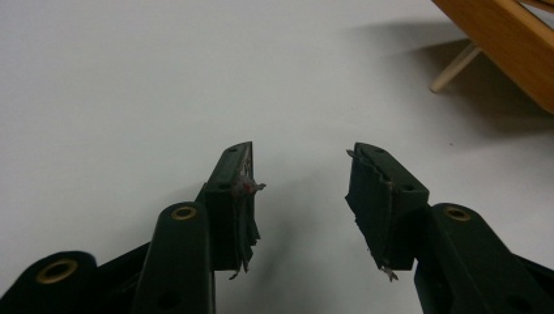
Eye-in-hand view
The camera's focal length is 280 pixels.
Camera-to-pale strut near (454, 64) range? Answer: 178 mm
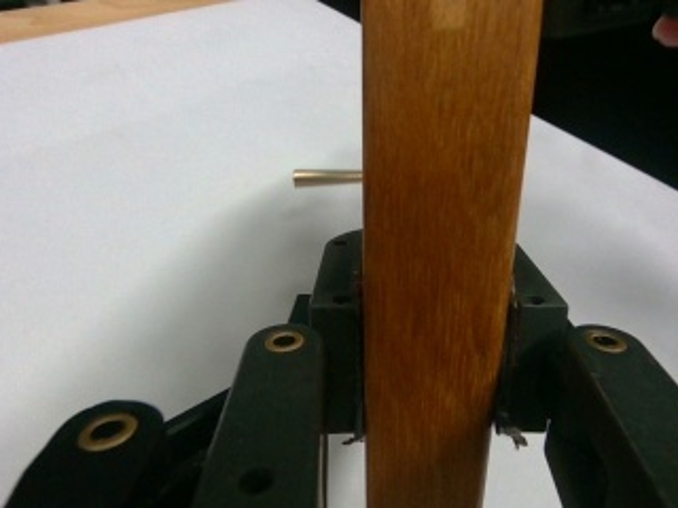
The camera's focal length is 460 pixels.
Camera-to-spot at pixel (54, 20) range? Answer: 402 mm
